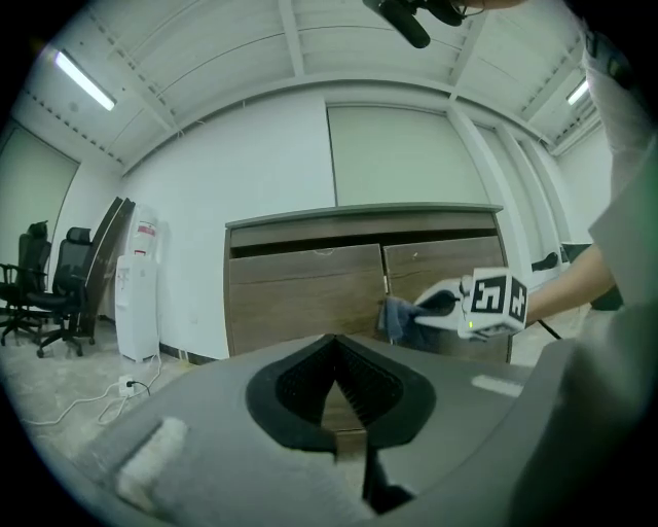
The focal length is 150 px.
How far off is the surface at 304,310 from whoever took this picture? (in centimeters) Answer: 31.2 cm
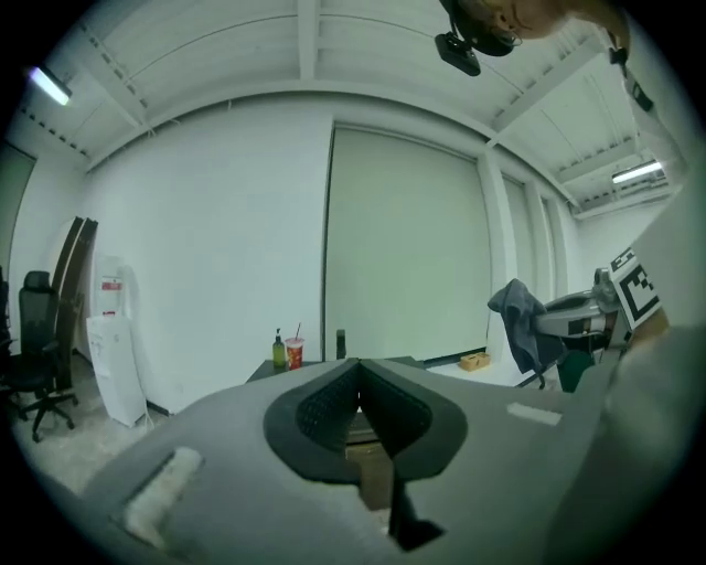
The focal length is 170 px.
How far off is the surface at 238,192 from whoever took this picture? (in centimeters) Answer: 85.2 cm
